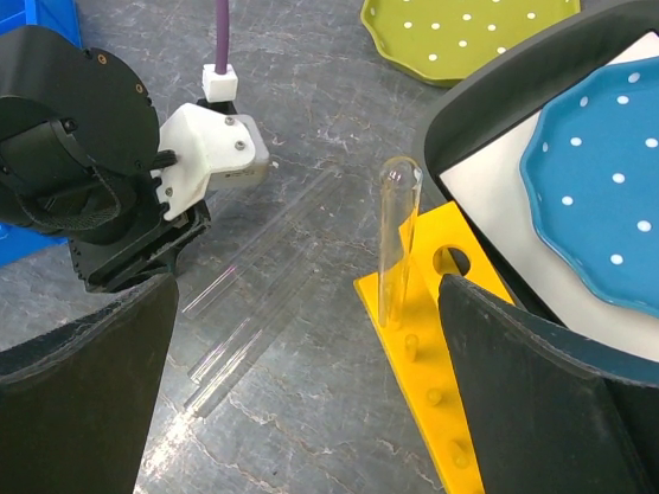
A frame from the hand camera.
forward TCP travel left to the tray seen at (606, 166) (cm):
15.4
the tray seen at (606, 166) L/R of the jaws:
right
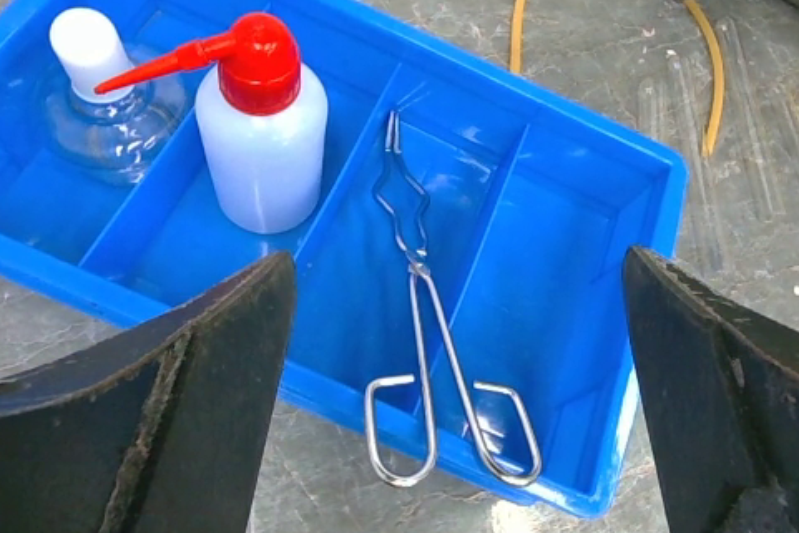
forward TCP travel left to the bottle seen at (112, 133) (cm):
14.6
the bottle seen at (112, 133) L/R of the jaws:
left
